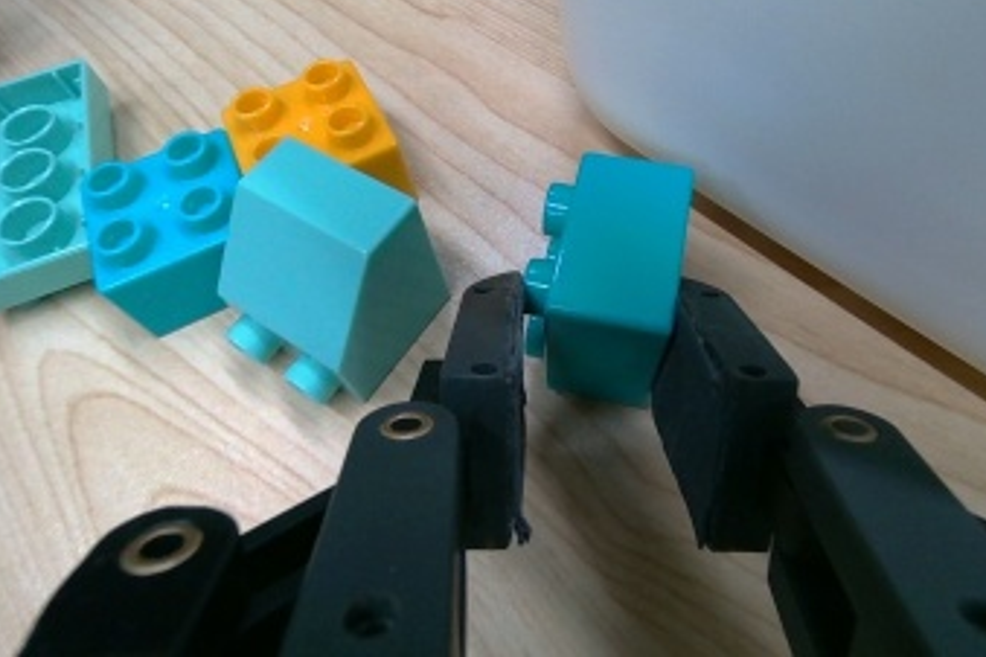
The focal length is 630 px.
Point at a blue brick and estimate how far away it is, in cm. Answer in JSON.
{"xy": [158, 199], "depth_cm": 12.6}
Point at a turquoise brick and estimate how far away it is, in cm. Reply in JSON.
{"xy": [333, 283], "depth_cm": 10.5}
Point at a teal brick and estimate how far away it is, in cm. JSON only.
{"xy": [603, 280], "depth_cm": 8.8}
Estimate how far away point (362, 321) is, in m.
0.108
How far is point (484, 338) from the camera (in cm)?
8.2
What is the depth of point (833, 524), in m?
0.060
